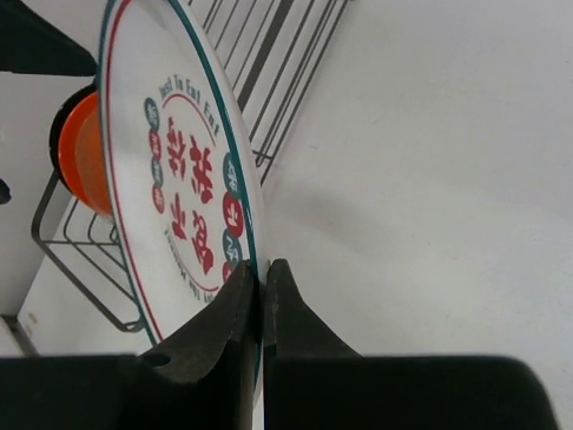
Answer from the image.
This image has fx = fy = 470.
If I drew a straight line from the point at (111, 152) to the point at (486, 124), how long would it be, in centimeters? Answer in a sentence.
The point at (486, 124) lies at a distance from the point at (111, 152) of about 27.9 cm.
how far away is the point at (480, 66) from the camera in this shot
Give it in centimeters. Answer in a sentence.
From where the picture was taken, the point at (480, 66) is about 38.0 cm away.
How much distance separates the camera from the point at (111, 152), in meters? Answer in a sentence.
The point at (111, 152) lies at roughly 0.271 m from the camera.
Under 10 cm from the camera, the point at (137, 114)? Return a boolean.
False
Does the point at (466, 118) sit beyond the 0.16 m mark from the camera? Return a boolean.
True
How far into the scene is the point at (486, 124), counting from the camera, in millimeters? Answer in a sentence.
The point at (486, 124) appears at a camera distance of 366 mm.
